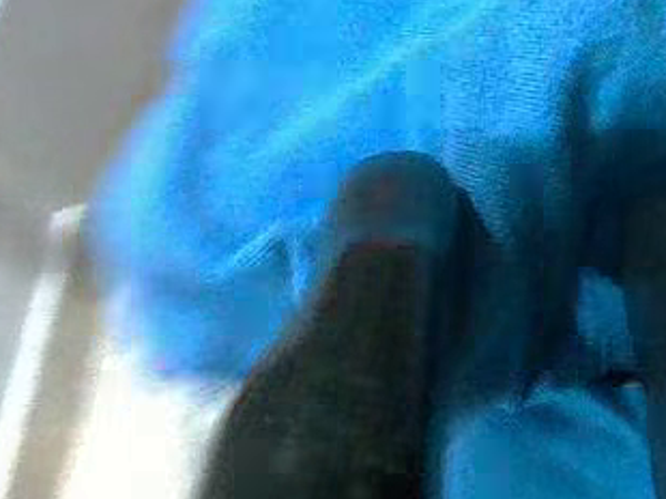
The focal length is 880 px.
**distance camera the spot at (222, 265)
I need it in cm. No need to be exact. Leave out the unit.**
13

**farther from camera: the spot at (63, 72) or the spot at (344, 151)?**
spot at (63, 72)

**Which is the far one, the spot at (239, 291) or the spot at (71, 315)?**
spot at (71, 315)

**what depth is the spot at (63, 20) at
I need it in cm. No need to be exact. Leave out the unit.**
30

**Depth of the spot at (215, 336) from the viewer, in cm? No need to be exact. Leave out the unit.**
14

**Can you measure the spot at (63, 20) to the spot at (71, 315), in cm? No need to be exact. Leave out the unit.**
90

